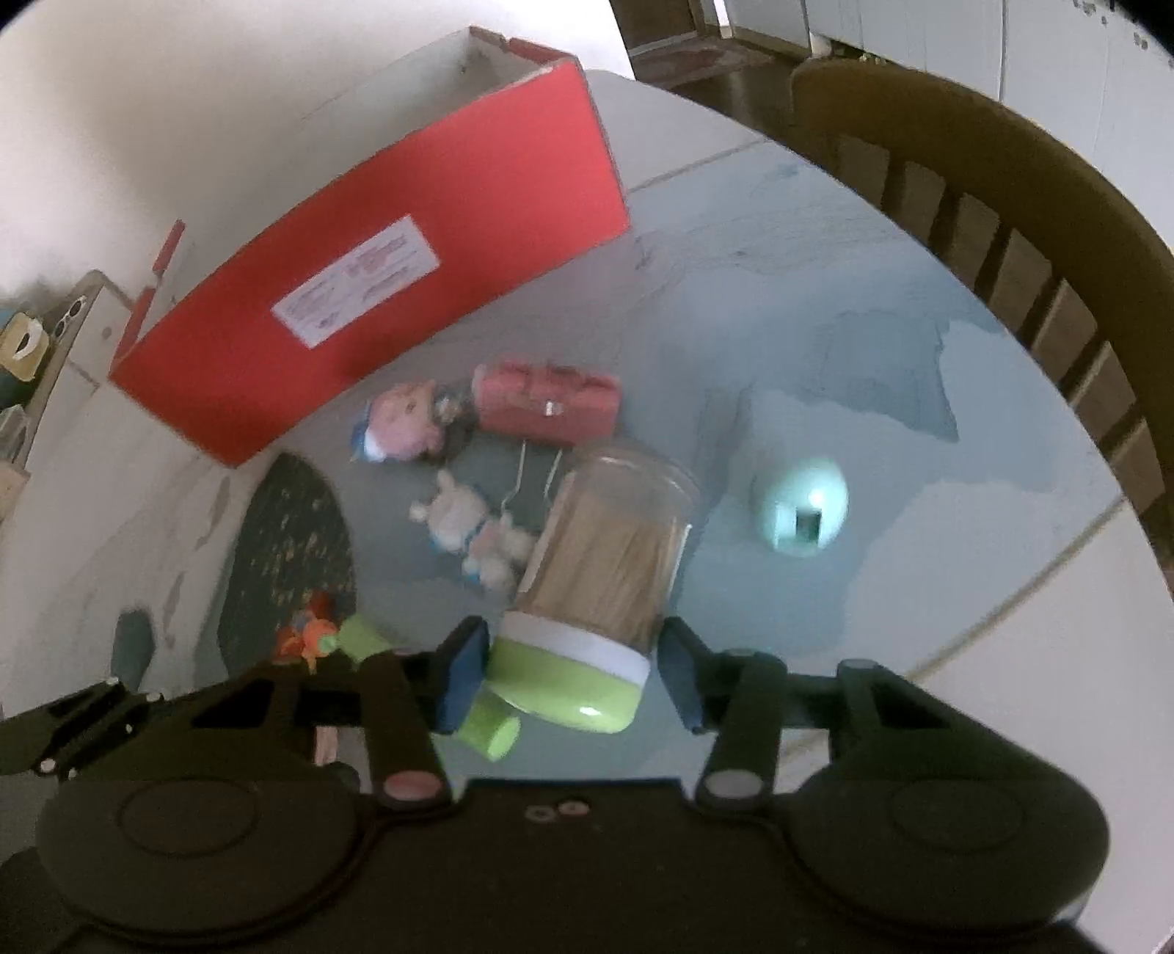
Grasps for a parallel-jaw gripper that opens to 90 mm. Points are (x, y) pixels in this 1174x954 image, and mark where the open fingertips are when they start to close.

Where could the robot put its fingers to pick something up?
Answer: [[779, 458], [819, 593]]

